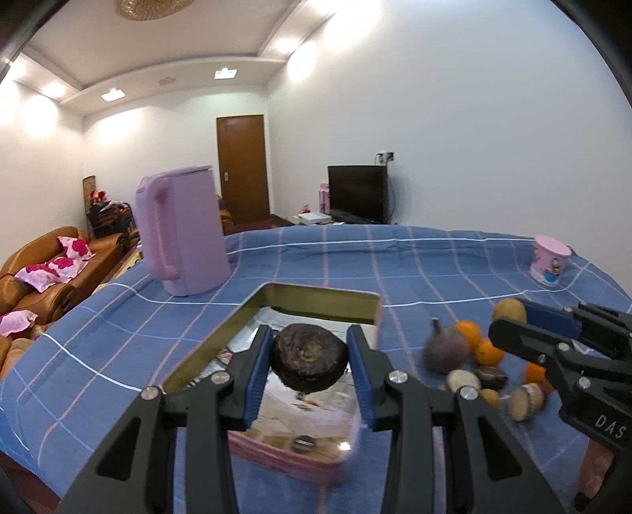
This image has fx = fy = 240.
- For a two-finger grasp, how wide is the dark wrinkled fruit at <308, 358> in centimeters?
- Roughly 3.5cm.
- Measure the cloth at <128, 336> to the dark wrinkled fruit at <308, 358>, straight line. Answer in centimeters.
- 30.7cm
